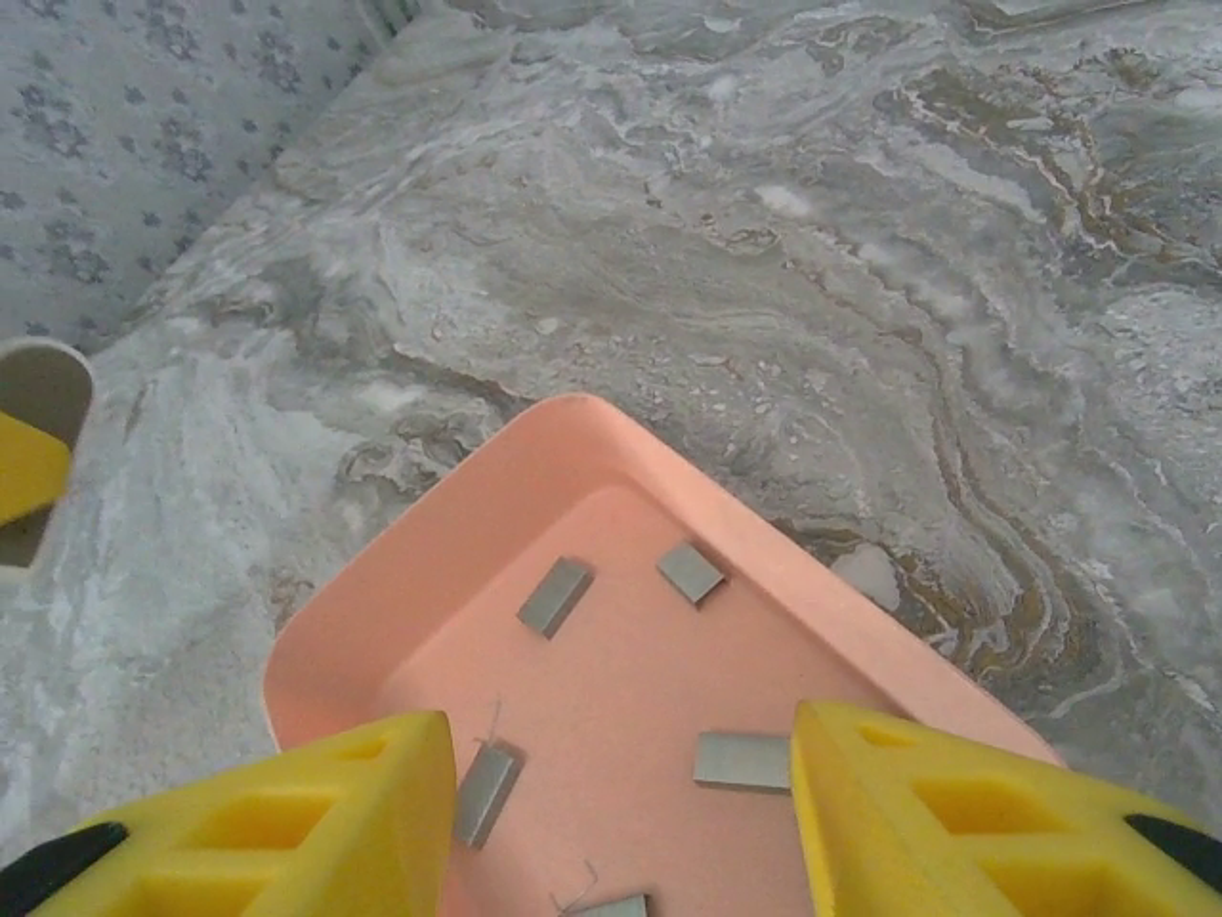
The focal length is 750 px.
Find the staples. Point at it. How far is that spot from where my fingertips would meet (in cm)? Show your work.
Where the fingertips would meet: pixel (622, 742), depth ≈ 9.3 cm
Staples: pixel (554, 595), depth ≈ 23.7 cm
Ahead = object depth − fingertip depth = 23.7 − 9.3 = 14.4 cm
Right of the fingertips ≈ -2.0 cm
Down from the fingertips ≈ 0.8 cm
Distance = √(ahead² + right² + down²) = √(14.4² + (-2.0)² + 0.8²) = 14.6 cm
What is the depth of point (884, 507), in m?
0.22
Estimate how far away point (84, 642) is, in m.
0.32
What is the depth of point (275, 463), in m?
0.35
